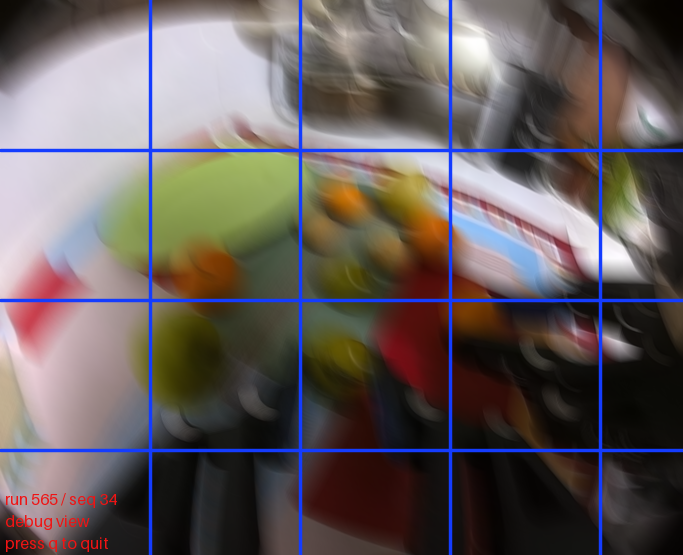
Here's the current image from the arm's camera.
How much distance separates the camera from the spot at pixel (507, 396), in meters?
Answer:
0.127
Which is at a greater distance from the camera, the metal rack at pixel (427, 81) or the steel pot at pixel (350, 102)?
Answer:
steel pot
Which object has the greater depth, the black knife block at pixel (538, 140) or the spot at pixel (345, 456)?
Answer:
black knife block at pixel (538, 140)
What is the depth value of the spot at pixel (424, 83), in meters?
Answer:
0.449
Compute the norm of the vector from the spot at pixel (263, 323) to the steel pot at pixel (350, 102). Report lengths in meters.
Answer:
0.417
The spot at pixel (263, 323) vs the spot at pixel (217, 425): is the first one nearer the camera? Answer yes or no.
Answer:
No.
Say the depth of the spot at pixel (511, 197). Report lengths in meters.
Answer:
0.310
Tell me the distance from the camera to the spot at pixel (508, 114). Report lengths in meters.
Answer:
0.322
